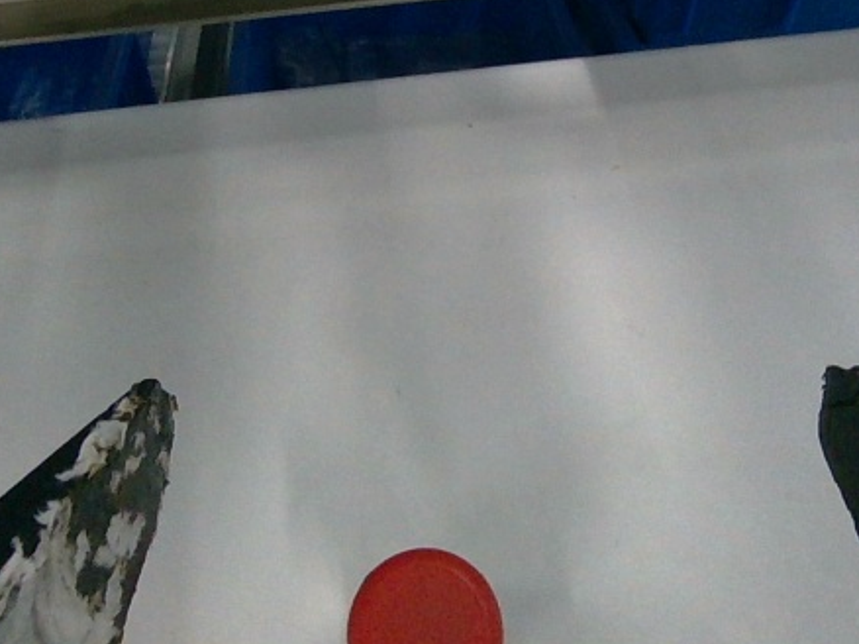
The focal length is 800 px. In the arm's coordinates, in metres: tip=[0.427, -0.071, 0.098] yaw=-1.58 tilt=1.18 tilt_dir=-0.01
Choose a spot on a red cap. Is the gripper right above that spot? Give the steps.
Red cap: pixel (426, 621)
Going straight down, the gripper lands at: (483, 597)
Error right in the image ≈ -0.014 m
Error up in the image ≈ -0.005 m
Image right, in the arm's axes = (cos(yaw), sin(yaw)) = (cos(-1.58), sin(-1.58)) = (-0.009, -1.000)
Image up, in the arm's axes = (-sin(yaw), cos(yaw)) = (1.000, -0.009)
Move = error right * image right + error up * image up = -0.014 * (-0.009, -1.000) + (-0.005) * (1.000, -0.009) = (-0.005, 0.014) m
Target = tip + move = (0.427, -0.071) + (-0.005, 0.014) = (0.422, -0.057) m
Length of the move = sqrt((-0.005)^2 + 0.014^2) = 0.015 m
Lined up (within 0.02 m)? 0.015 < 0.02, so yes
